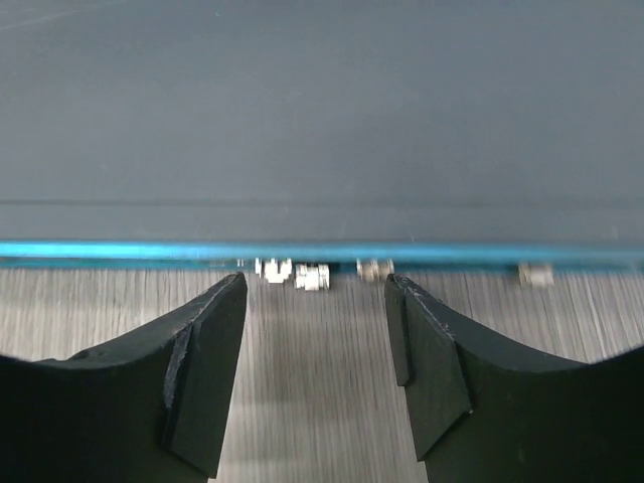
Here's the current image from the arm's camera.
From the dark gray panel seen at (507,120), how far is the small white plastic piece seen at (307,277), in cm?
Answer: Straight line: 10.0 cm.
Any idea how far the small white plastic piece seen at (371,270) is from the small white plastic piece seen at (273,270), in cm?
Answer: Close to 3.8 cm.
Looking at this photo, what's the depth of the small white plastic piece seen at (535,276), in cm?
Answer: Looks like 15.9 cm.
